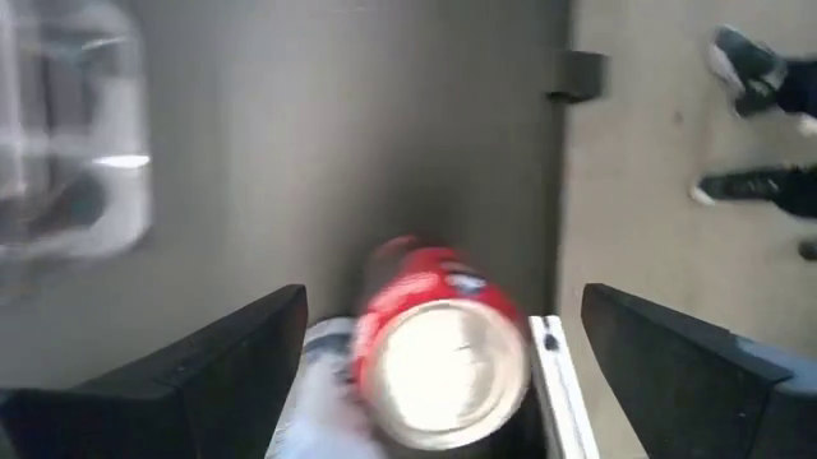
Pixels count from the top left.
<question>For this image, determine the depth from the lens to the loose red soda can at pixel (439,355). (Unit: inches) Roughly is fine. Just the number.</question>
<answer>6</answer>
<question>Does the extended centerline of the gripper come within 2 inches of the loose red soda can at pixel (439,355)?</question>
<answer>yep</answer>
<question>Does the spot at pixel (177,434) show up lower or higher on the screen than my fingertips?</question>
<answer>lower</answer>
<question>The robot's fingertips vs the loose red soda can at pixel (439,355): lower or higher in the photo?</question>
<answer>higher</answer>
